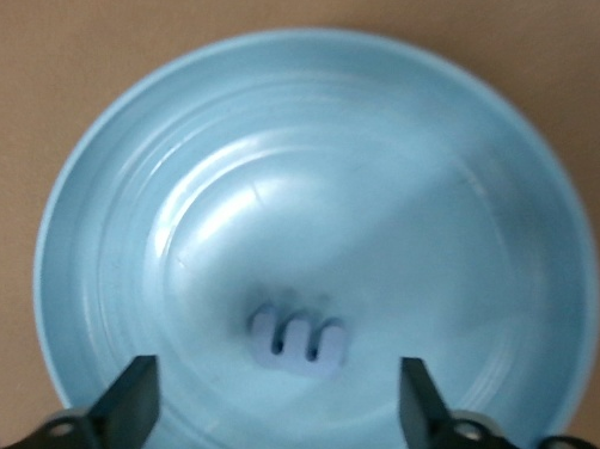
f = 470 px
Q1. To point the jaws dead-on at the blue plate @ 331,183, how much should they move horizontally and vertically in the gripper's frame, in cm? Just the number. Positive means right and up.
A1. (2.0, 7.2)

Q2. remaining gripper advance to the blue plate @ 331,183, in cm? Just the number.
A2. 1.9

